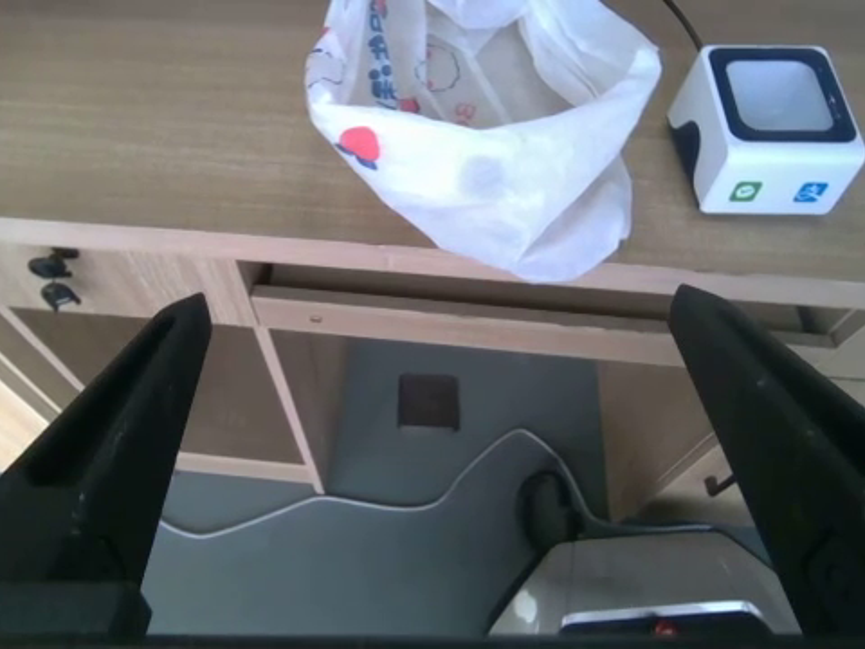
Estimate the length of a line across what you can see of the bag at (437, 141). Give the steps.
Actual size ~ 19.8 cm
Opposite edges: (327, 141), (626, 141)
Apparent size = 626 - 327 = 299 px
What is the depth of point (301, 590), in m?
0.976
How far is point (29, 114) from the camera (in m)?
0.512
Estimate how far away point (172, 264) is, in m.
0.497
